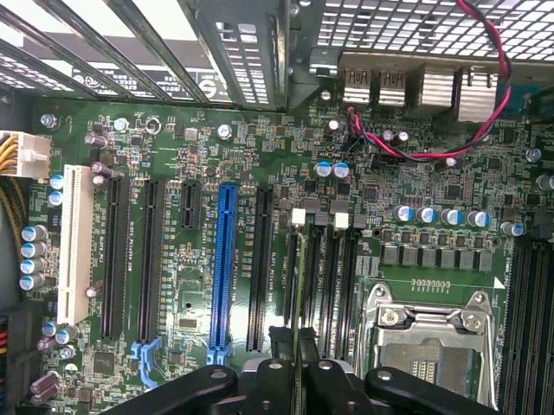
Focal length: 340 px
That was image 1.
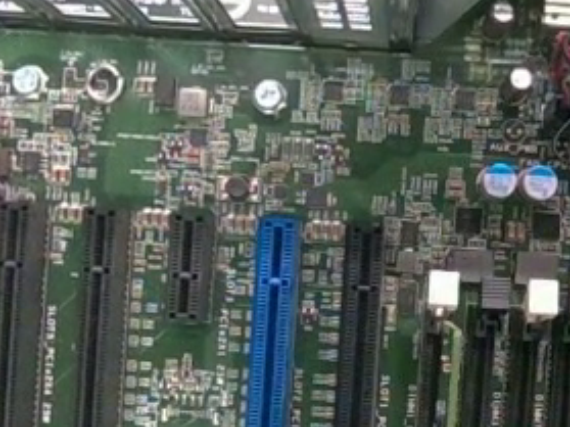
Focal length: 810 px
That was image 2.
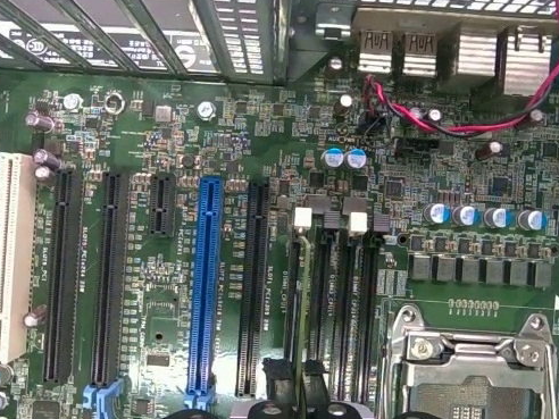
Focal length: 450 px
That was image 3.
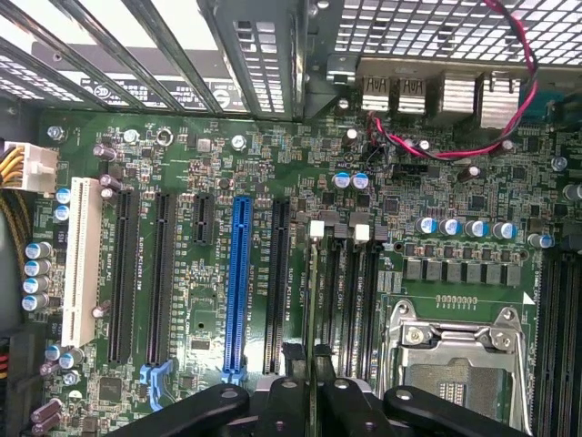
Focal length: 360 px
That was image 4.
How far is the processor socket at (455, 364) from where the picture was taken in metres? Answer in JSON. {"estimate_m": 0.188}
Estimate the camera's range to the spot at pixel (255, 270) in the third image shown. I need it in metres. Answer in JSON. {"estimate_m": 0.191}
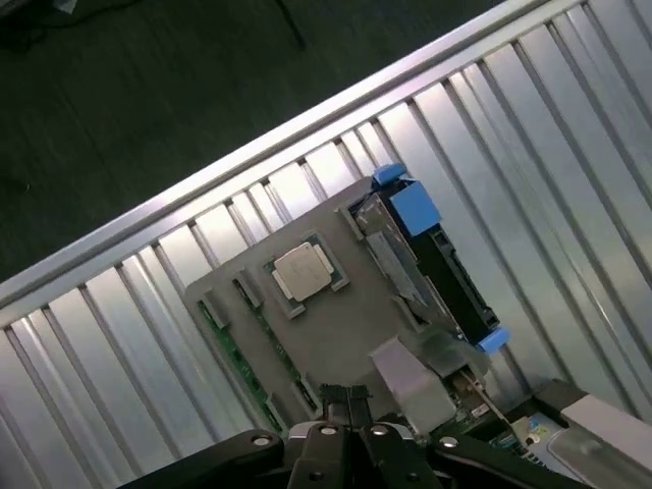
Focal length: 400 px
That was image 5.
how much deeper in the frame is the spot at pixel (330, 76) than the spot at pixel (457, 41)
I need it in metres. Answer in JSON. {"estimate_m": 0.832}
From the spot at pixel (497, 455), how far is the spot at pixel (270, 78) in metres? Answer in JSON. {"estimate_m": 1.275}
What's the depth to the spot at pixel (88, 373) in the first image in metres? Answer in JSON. {"estimate_m": 0.198}
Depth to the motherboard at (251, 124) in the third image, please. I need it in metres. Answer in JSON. {"estimate_m": 0.194}
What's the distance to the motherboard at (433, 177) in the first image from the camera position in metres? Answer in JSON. {"estimate_m": 0.190}
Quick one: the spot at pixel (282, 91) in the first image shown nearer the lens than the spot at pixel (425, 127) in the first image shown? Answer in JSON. {"estimate": true}
